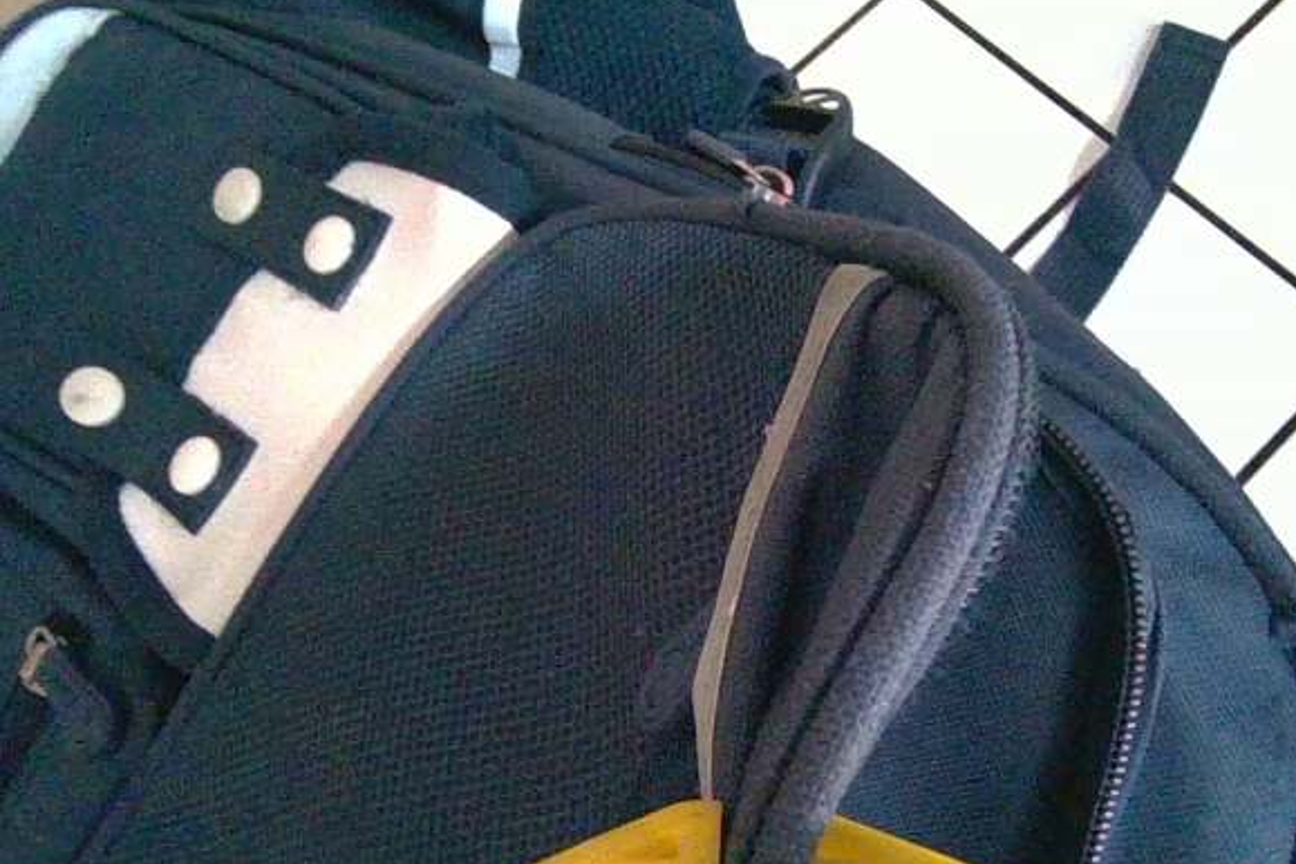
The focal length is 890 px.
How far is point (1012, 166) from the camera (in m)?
0.294
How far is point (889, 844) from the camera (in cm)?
8.1
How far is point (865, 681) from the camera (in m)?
0.073
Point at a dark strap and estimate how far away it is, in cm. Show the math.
Location: (1131, 177)
Edge pixels: (1105, 154), (1166, 187)
Apparent size = √((1166 - 1105)² + (187 - 154)²) = 69 px
Actual size ≈ 2.3 cm
Distance from the camera = focal length × actual size / apparent size = 890 × 2.3 / 69 = 29.7 cm
